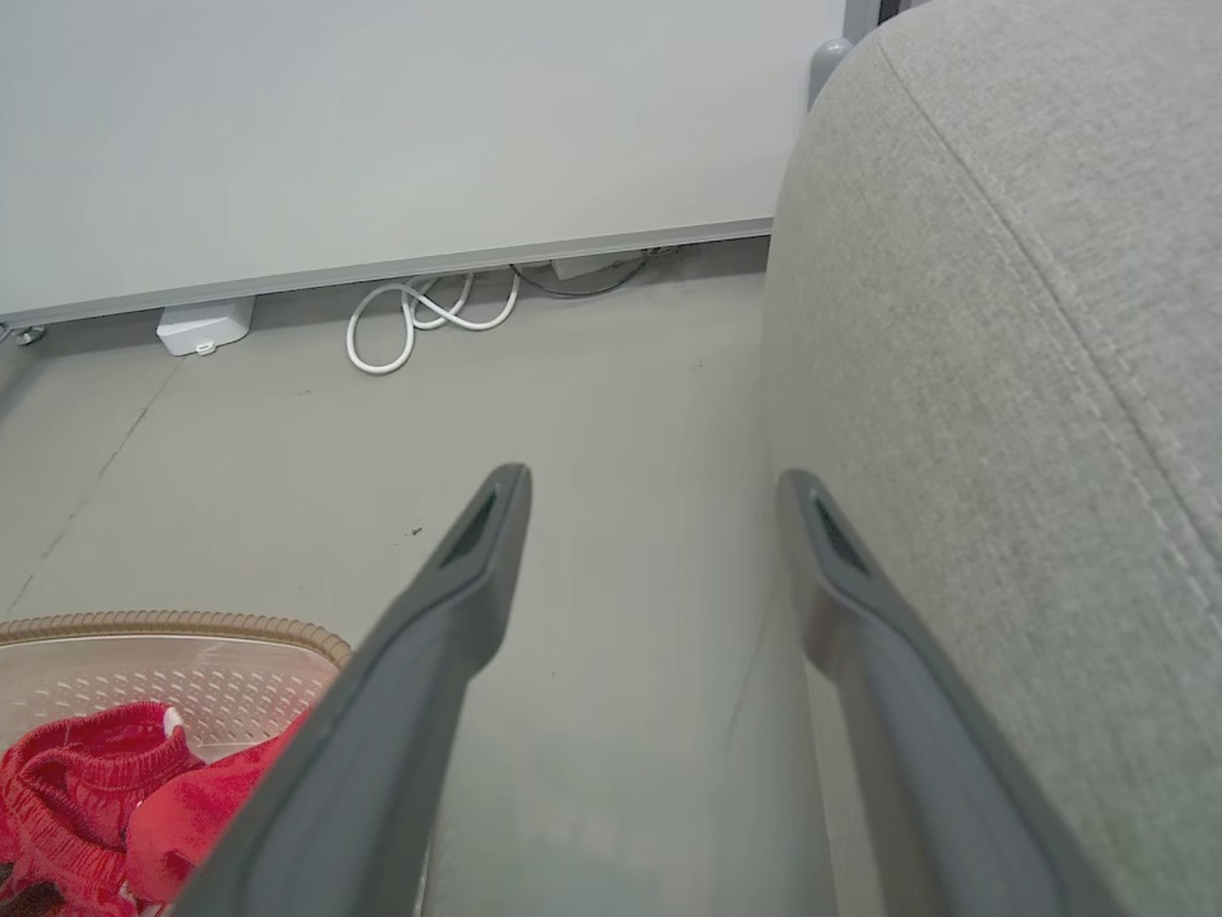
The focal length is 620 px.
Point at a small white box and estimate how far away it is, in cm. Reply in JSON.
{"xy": [204, 326], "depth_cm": 70.2}
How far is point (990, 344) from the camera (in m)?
0.150
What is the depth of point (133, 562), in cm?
52.7
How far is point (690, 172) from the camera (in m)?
0.603
